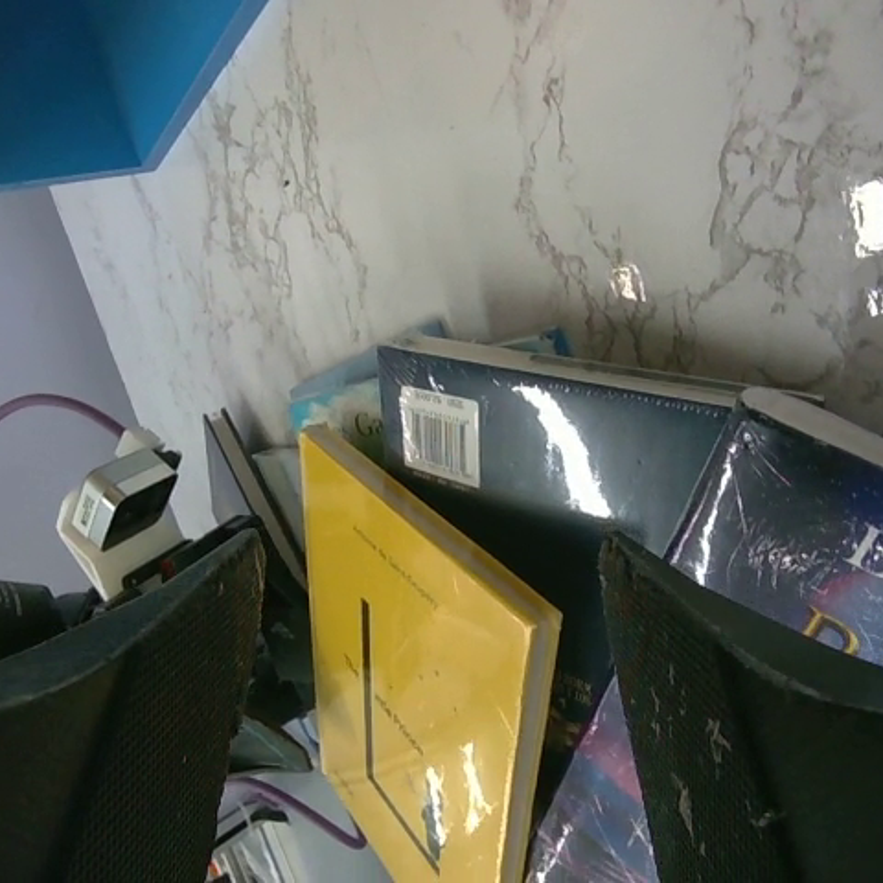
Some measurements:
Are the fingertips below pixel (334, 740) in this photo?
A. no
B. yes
A

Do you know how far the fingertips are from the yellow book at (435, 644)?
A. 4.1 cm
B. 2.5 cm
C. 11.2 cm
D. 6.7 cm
C

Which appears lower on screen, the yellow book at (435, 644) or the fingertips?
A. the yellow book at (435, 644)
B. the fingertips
A

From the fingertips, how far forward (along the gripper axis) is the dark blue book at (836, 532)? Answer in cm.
0.6 cm

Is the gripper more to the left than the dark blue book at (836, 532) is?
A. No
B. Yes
B

